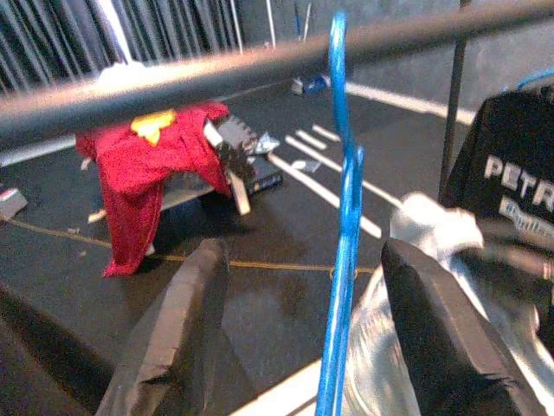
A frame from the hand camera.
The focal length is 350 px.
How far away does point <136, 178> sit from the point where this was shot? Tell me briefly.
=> Maybe 1.093 m.
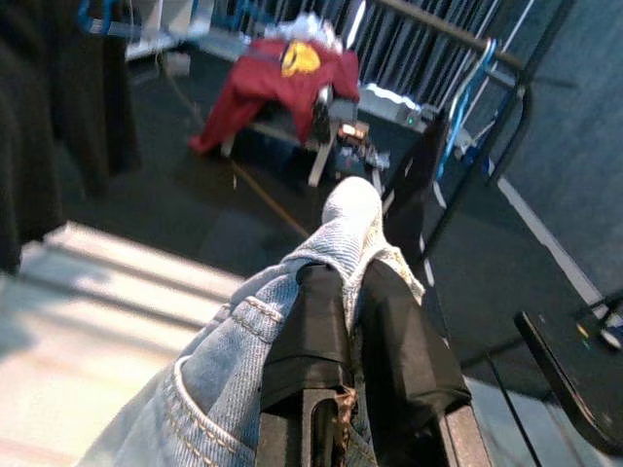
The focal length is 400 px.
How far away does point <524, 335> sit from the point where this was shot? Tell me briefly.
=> Maybe 0.924 m.
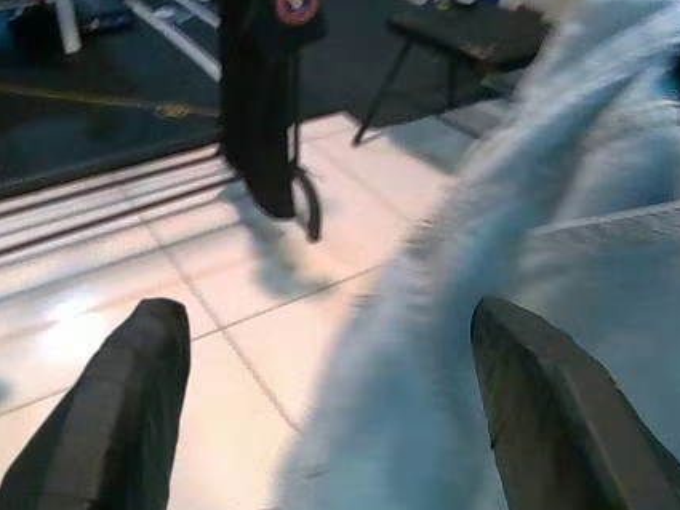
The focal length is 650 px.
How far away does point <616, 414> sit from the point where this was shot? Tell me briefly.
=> Maybe 0.078 m.
